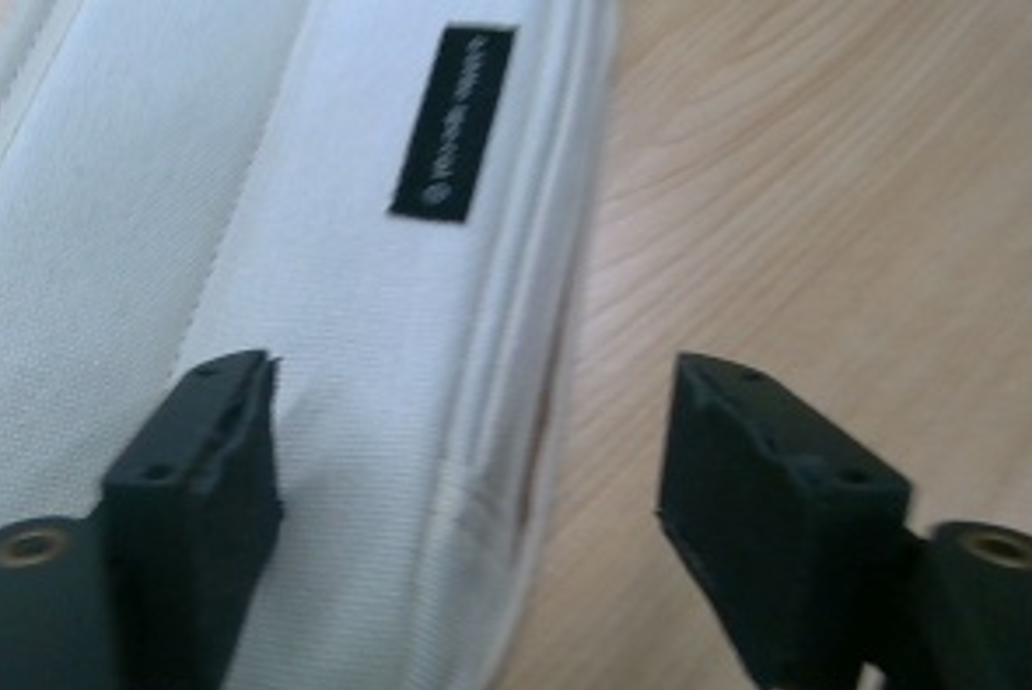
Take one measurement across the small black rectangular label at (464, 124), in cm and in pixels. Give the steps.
Physical size ≈ 1.6 cm
Opposite edges: (422, 112), (489, 132)
Size in pixels = sqrt((489 - 422)^2 + (132 - 112)^2) = 70 px
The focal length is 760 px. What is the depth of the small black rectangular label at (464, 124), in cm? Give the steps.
Depth = focal length * physical size / size in pixels = 760 * 1.6 / 70 = 17.4 cm
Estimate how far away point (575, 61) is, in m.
0.18
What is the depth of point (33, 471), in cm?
14.8
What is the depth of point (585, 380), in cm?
15.7
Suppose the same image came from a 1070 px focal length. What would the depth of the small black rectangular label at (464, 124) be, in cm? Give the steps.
Depth = focal length * physical size / size in pixels = 1070 * 1.6 / 70 = 24.5 cm
